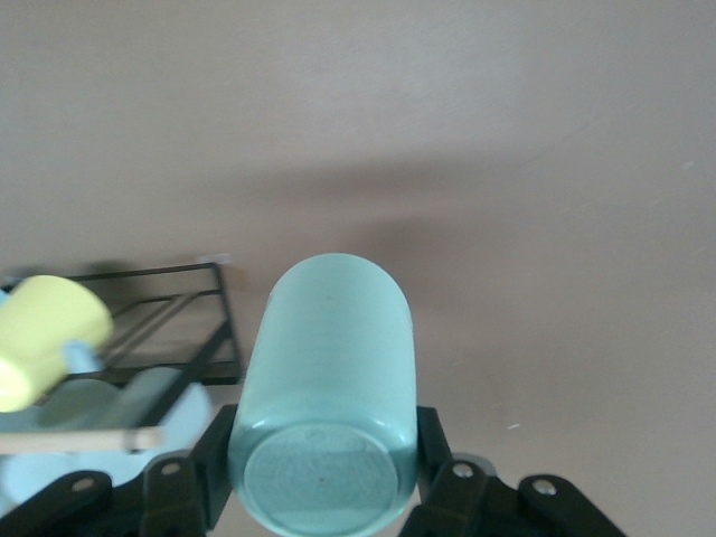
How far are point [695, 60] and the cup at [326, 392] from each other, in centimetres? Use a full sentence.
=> The Euclidean distance from point [695, 60] to the cup at [326, 392] measures 40.4 cm.
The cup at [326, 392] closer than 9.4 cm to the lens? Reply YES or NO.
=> NO
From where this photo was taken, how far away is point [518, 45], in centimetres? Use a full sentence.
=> Point [518, 45] is at a depth of 34.4 cm.
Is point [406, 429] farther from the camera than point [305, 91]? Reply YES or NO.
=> NO
